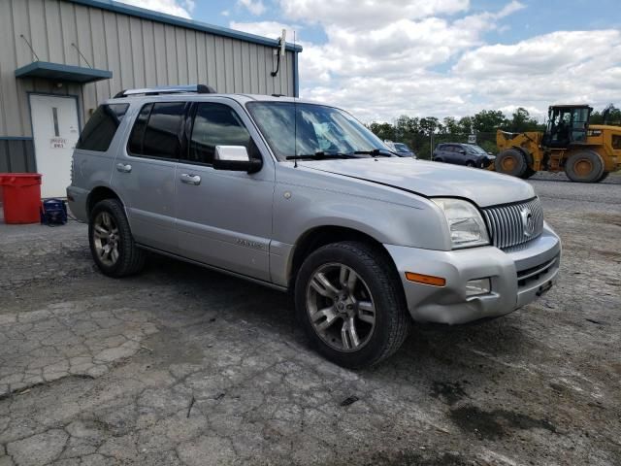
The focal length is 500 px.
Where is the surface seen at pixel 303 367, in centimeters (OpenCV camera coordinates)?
(-5, 89, 328)

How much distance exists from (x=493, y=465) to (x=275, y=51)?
1384cm

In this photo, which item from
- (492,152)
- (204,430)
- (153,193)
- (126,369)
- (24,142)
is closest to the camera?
(204,430)

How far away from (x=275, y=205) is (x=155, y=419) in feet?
5.30

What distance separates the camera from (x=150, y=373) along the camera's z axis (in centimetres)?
313

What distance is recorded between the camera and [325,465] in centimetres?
232

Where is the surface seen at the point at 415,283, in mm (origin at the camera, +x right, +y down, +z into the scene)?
(608, 294, 2871)

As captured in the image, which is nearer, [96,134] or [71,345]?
[71,345]

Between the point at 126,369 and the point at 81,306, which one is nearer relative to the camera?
the point at 126,369

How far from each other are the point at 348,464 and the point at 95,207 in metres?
3.99

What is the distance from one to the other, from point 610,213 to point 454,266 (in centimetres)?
993

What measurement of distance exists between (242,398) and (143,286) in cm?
246

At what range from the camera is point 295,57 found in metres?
15.0

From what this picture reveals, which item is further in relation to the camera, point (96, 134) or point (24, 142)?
point (24, 142)

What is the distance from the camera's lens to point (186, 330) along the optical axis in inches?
152

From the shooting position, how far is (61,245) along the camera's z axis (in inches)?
263

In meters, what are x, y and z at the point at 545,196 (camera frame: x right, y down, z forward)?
(6.74, -1.04, 14.23)

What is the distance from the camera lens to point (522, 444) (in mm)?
2523

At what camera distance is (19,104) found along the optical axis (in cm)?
1004

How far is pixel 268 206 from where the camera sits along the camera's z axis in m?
3.61

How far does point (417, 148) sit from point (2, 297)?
98.5 ft

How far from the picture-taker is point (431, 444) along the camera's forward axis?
2.51 metres

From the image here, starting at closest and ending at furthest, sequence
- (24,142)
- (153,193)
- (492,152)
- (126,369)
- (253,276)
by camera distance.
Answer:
(126,369) < (253,276) < (153,193) < (24,142) < (492,152)
